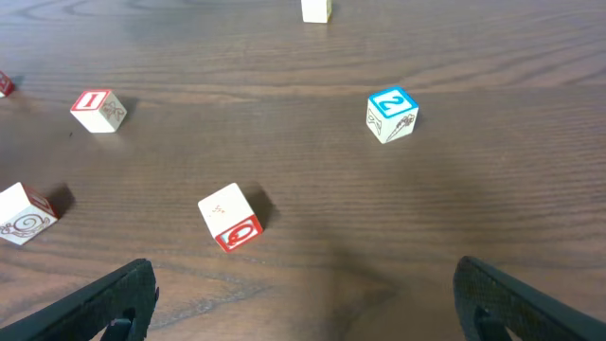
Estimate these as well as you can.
Say how far the tool tip is from the swirl drawing at (24, 222). (in centimeters) Leave out the unit.
24.7
